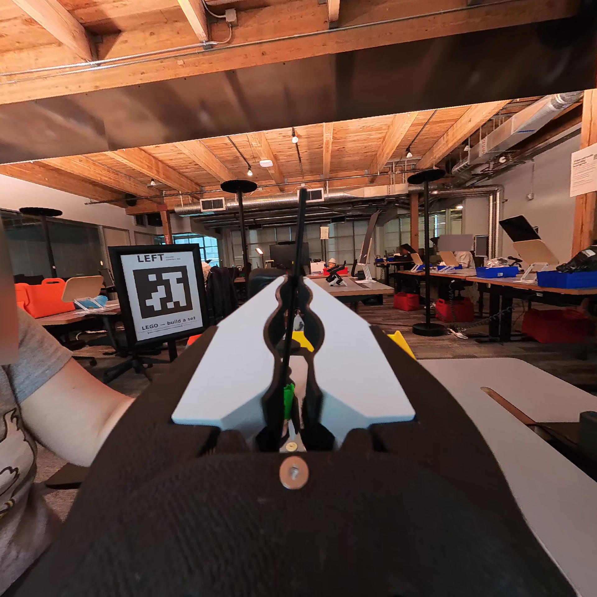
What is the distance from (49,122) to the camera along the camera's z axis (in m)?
2.971

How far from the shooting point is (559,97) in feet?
9.652

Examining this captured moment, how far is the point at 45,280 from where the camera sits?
2.280 meters

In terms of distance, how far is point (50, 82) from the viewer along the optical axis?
8.767 feet

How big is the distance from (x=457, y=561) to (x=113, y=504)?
0.062 m

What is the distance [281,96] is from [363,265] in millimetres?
2184

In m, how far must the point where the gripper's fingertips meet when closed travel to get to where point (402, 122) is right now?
5.085

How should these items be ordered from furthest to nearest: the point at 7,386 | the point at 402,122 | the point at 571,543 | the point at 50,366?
the point at 402,122, the point at 50,366, the point at 7,386, the point at 571,543

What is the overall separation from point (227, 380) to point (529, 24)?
3.877 metres

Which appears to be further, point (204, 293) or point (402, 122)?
point (402, 122)

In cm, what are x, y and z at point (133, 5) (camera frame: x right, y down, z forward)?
(-151.5, -269.6, 230.5)

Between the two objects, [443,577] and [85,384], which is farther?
[85,384]

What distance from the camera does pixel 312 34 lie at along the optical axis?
2370 millimetres

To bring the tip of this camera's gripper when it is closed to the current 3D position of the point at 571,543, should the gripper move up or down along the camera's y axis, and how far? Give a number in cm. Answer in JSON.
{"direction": "down", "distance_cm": 24.5}

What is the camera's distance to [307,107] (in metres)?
2.868

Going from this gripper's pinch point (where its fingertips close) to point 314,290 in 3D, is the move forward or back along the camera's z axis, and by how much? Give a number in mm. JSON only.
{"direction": "back", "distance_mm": 37}

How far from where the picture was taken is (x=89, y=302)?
2.306 metres

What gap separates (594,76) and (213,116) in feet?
12.201

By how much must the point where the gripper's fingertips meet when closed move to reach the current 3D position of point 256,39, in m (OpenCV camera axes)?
(-0.412, -2.532, 2.304)

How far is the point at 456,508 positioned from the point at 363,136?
5.996 meters

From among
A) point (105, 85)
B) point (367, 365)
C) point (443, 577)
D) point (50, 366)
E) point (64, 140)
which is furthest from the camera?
point (64, 140)

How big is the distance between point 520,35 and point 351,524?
150.53 inches

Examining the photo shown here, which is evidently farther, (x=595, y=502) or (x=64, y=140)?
(x=64, y=140)

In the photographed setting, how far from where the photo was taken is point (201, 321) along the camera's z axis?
873mm

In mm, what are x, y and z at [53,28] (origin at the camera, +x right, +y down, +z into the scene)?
(-2149, -2368, 2196)

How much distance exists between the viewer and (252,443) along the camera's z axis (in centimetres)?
7.5

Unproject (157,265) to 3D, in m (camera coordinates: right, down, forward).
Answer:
(-0.436, -0.101, 0.775)
